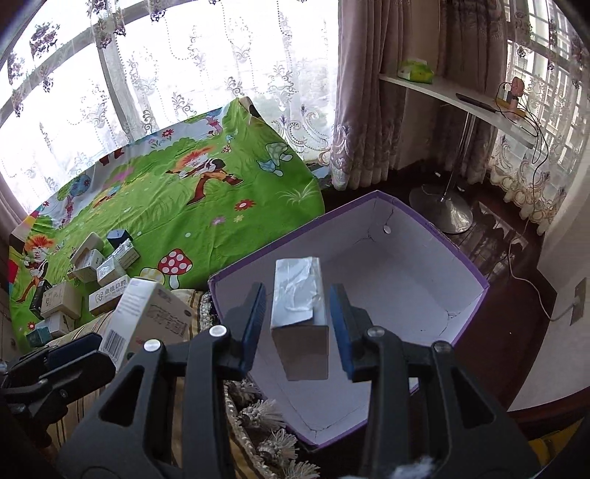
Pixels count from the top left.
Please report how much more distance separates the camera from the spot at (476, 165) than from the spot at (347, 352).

1.03 meters.

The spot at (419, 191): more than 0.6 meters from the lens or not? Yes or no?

Yes.

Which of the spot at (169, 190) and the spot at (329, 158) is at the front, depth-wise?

The spot at (169, 190).

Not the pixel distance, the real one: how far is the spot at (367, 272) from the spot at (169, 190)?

0.45 meters.

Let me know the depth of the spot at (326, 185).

1.23 meters.

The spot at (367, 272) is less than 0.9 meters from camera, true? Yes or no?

Yes.

